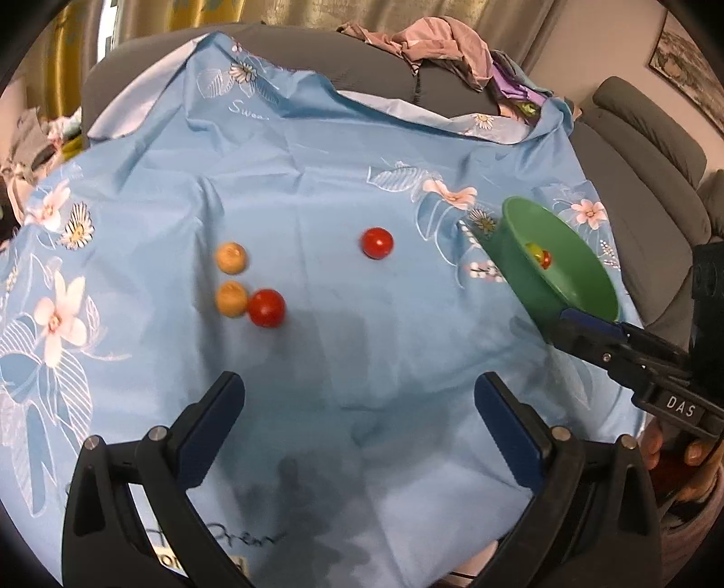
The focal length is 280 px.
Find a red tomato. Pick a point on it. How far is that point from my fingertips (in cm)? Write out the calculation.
Where the fingertips would meet: at (362, 367), depth ≈ 13.1 cm
Red tomato: at (267, 307), depth ≈ 18.7 cm
Ahead = object depth - fingertip depth = 18.7 - 13.1 = 5.6 cm
Right of the fingertips ≈ -6.6 cm
Down from the fingertips ≈ -2.6 cm
Straight-line distance = √(ahead² + right² + down²) = √(5.6² + (-6.6)² + (-2.6)²) = 9.0 cm
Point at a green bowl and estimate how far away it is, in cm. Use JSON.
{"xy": [577, 280], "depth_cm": 32.2}
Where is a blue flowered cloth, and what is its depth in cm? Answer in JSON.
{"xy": [360, 468], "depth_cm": 13.1}
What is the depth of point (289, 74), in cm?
37.1
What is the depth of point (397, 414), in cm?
17.7
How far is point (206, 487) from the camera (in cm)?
10.8
